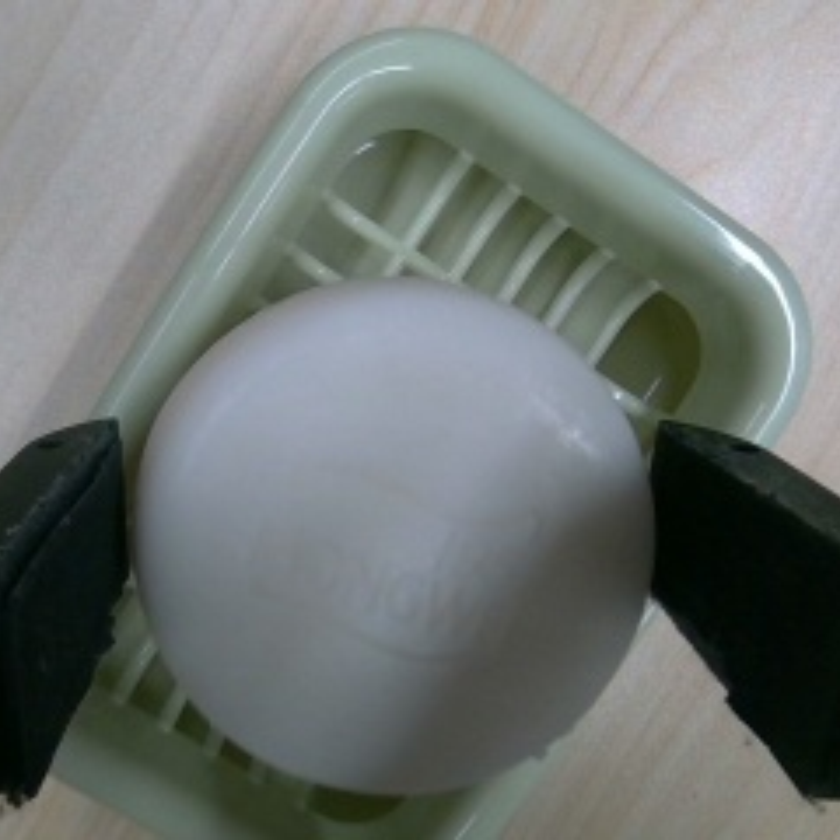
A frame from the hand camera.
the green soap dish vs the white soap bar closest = white soap bar
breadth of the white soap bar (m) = 0.056
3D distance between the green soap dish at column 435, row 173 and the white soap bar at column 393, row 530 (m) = 0.070
